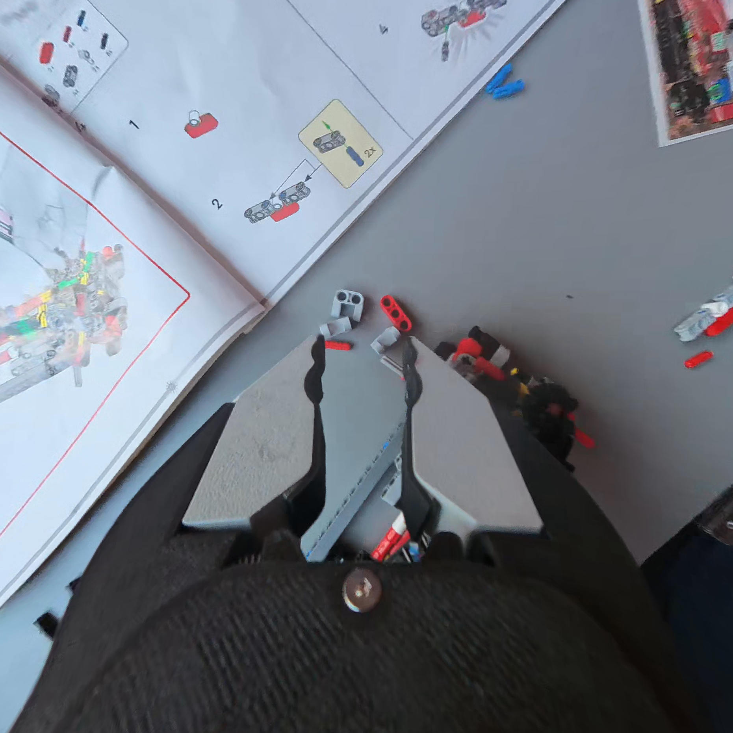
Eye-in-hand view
**Question:** I need the depth offset of the surface at x=692, y=598 relative to the surface at x=45, y=303, please. (Unit: cm) Return JSON.
**Answer:** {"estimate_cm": 14.2}

**Question:** Give me the direct distance from the surface at x=270, y=79 to the surface at x=423, y=100. (Unit: cm) Return JSON.
**Answer:** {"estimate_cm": 8.1}

**Question:** nearer the camera? the surface at x=270, y=79 or the surface at x=107, y=554
Return JSON.
**Answer:** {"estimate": "surface at x=107, y=554"}

**Question:** Estimate the distance from the camera to the surface at x=191, y=149. (Unit: cm) Return JSON.
**Answer:** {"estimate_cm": 16.5}

**Question:** Tell me the distance between the camera and the surface at x=423, y=100. (Unit: cm) Return JSON.
**Answer:** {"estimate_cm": 17.3}

**Question:** Compute the depth of the surface at x=104, y=201 in camera coordinates. (Unit: cm) Return JSON.
**Answer:** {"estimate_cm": 15.5}

